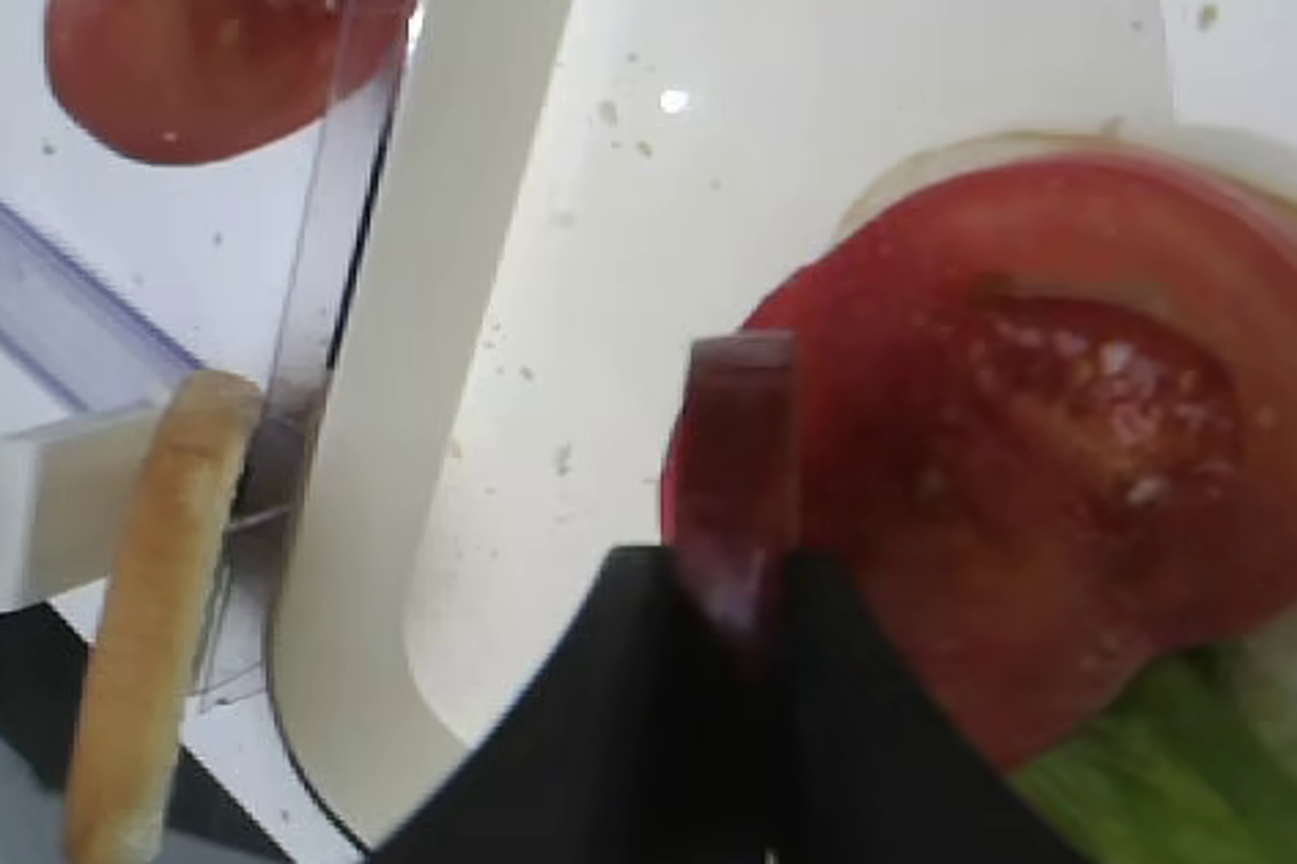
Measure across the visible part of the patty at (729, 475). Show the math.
Actual size ≈ 2.7 cm
Edge pixels: (729, 336), (729, 640)
Size in pixels = 640 - 336 = 304 px
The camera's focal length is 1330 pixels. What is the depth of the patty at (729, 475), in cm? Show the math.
Distance = focal length * actual size / size in pixels = 1330 * 2.7 / 304 = 11.8 cm
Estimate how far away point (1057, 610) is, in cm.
15.3
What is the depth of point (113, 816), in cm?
21.0
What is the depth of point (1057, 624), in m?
0.153
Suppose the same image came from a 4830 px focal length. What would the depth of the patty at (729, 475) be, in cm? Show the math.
Distance = focal length * actual size / size in pixels = 4830 * 2.7 / 304 = 42.9 cm
